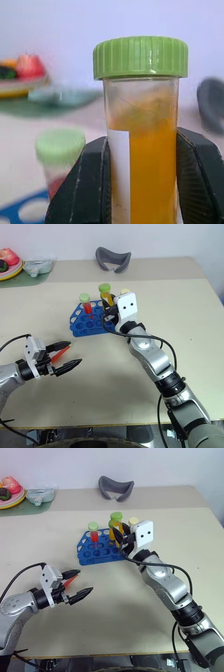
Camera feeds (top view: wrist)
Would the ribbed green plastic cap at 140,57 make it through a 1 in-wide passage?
yep
